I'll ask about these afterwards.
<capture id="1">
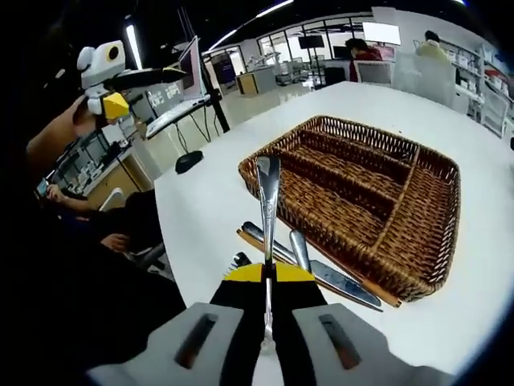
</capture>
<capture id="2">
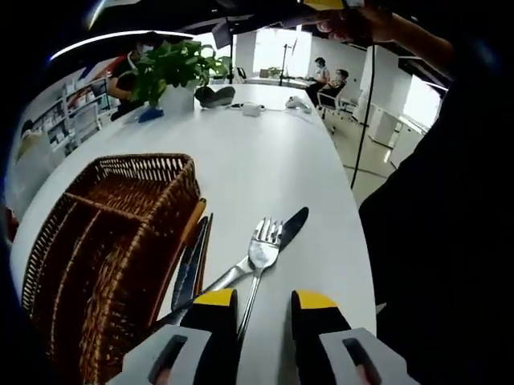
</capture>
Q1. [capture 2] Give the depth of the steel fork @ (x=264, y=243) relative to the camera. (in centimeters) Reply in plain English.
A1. 16.4 centimetres.

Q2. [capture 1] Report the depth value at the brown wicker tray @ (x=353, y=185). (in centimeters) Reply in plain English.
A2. Estimated at 21.5 centimetres.

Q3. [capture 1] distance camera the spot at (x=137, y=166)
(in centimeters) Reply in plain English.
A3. 161.0 centimetres, roughly.

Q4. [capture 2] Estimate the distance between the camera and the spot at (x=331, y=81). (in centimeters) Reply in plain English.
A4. 194.4 centimetres or so.

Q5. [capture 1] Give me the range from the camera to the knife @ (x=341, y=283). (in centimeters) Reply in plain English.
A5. 16.1 centimetres or so.

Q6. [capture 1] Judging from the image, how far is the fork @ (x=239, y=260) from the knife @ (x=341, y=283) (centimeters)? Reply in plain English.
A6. That's roughly 13.9 centimetres.

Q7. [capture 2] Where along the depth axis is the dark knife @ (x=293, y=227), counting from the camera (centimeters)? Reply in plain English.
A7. I'd say 18.1 centimetres.

